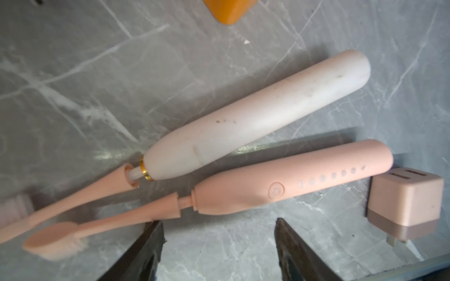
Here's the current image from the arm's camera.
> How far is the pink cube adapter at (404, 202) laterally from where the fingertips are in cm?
13.8 centimetres right
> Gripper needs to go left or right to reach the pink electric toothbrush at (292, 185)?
right
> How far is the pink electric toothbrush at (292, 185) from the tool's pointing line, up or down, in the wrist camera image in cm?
2.0 centimetres up
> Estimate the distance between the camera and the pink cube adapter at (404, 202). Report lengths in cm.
11.8 centimetres
